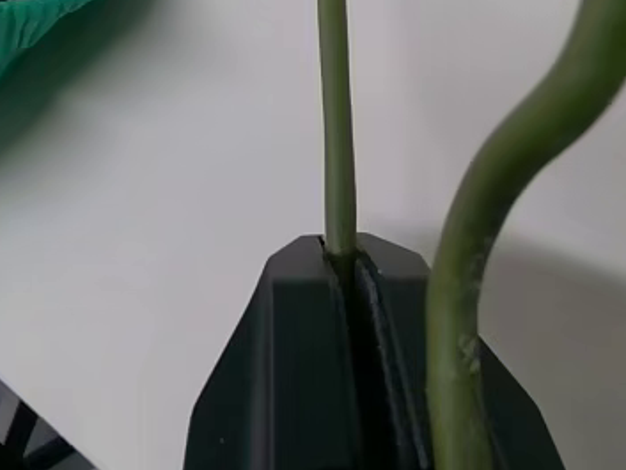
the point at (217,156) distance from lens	5.6in
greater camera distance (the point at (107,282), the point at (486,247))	The point at (107,282)
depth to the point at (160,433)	6.0in
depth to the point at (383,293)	2.9in
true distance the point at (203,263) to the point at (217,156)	0.9in
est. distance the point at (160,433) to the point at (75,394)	1.0in
